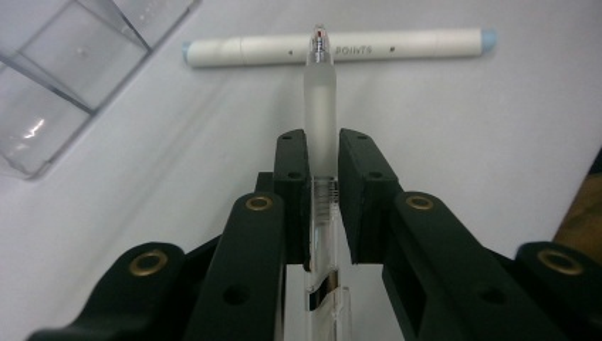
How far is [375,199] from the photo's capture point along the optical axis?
78 mm

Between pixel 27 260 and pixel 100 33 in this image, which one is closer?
pixel 27 260

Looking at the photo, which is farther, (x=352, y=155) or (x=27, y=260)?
(x=27, y=260)

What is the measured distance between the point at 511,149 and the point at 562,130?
0.03 m

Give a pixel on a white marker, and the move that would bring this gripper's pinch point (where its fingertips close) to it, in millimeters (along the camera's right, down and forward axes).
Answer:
(338, 47), offset (8, -59, 32)

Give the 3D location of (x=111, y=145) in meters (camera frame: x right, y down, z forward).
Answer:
(-0.091, -0.012, 0.146)

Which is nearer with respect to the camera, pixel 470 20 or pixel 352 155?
pixel 352 155

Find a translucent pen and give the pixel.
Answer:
(321, 100)

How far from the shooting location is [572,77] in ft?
0.48

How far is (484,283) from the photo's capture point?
51mm

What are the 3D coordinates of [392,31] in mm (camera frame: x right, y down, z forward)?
(43, -66, 146)

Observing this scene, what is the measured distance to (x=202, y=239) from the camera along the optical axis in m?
0.14

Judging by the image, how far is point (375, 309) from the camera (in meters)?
0.13

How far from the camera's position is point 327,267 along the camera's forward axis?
0.09 m

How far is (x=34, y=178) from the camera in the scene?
14.4cm

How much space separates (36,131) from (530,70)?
9.55 inches

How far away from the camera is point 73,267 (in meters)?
0.13

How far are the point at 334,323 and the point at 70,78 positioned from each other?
16.9cm

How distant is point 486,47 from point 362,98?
0.06m
